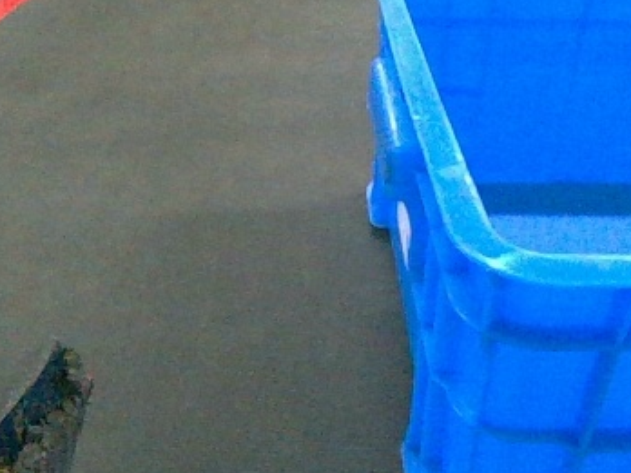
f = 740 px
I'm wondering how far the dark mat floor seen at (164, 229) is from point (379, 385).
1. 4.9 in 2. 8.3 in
2.
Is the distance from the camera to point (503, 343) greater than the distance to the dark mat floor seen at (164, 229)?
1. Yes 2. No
2.
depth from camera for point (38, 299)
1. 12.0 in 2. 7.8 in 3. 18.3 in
3.
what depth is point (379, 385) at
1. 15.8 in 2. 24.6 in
1.
